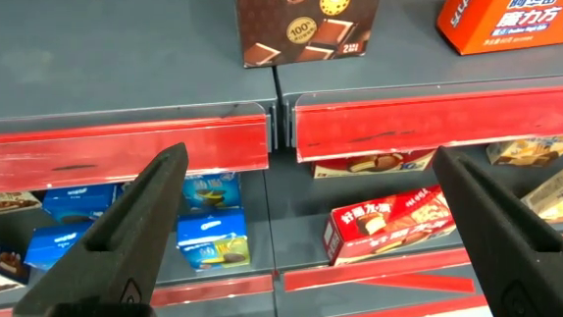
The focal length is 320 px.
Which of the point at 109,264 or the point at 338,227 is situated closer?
the point at 109,264

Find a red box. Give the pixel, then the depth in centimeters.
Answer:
[389, 224], 45.0 centimeters

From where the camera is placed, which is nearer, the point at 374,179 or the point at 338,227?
the point at 338,227

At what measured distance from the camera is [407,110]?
0.206 meters

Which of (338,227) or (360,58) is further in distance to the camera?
(338,227)

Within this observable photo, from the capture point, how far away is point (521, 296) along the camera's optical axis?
0.244ft

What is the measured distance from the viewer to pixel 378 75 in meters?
0.215

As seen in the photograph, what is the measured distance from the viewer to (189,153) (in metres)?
0.206

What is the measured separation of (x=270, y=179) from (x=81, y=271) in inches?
21.05

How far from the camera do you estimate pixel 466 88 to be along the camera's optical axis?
209mm

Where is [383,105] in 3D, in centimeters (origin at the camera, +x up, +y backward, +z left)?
(3.4, -20.3, -6.6)

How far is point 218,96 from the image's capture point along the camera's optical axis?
0.205 meters

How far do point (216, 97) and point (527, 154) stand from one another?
25.06 inches

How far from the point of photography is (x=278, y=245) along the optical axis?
0.537 m

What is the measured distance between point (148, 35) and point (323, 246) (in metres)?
0.415

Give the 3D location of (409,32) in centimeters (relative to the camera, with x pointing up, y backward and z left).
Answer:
(9.6, -24.2, -9.8)

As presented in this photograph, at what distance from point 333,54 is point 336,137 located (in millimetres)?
59

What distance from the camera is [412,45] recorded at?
23.3 cm
